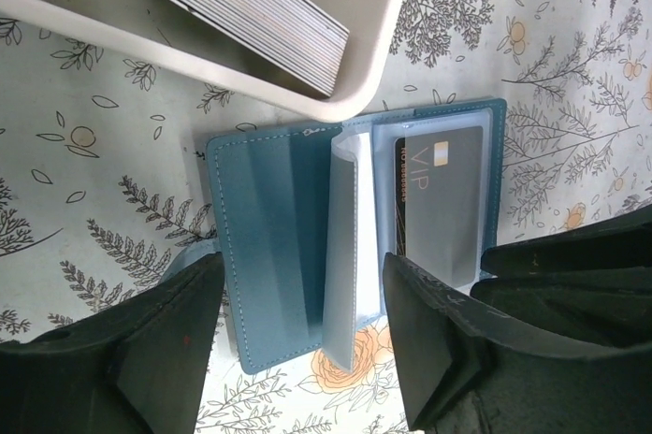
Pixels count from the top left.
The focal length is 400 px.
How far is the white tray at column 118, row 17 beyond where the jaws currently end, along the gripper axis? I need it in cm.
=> 5.5 cm
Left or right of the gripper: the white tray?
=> Left
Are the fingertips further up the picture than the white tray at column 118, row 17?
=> No
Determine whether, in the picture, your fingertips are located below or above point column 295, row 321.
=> Above
